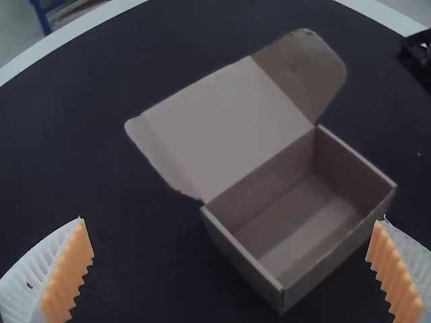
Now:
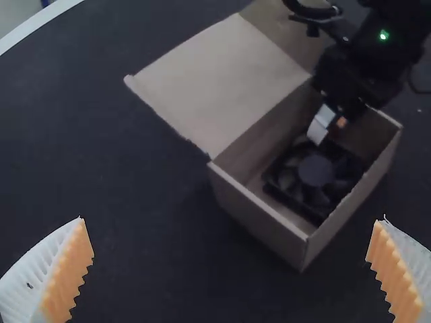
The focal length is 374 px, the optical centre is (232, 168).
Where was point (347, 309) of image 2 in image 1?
out of view
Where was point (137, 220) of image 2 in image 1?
[139, 268]
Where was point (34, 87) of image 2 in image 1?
[35, 123]
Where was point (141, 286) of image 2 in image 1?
out of view
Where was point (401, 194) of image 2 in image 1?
hidden
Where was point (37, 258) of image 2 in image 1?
on the gripper
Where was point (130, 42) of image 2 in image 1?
[132, 81]
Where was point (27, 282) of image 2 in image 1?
on the gripper
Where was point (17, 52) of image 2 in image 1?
[18, 83]
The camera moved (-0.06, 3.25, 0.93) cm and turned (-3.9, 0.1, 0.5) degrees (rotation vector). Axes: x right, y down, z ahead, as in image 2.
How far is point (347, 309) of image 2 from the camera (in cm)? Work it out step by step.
In image 1: out of view, so can't triangulate
Estimated depth ~ 34.7 cm
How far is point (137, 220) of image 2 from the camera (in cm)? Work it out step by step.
In image 1: (139, 268)
Lens distortion: too large to triangulate
Estimated depth ~ 43.9 cm
